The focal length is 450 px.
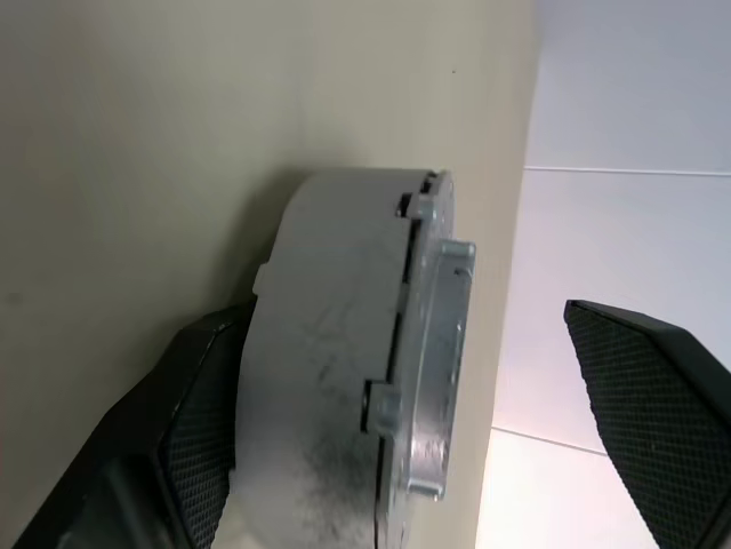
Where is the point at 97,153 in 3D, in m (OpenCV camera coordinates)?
(-0.042, -0.020, 0.069)

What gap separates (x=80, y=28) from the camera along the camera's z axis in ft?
0.21

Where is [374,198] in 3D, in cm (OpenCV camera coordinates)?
(0.1, -1.6, 8.7)

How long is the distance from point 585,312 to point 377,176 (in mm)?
51

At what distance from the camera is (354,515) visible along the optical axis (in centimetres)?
7.3

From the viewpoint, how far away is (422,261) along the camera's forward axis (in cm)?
7.7

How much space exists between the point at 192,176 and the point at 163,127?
0.01 meters

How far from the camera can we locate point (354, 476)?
7.1 cm

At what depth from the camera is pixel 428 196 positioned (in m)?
0.08

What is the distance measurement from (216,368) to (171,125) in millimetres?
44

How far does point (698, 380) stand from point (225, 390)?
0.235 ft

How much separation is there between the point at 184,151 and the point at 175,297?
0.091 feet

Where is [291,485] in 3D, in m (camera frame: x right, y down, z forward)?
(-0.013, 0.034, 0.074)

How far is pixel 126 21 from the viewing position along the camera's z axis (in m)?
0.07

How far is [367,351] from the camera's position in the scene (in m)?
0.07

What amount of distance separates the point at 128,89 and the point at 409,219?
0.168ft

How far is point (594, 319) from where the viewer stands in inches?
3.51

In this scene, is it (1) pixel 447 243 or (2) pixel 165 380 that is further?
(1) pixel 447 243

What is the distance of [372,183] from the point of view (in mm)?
91
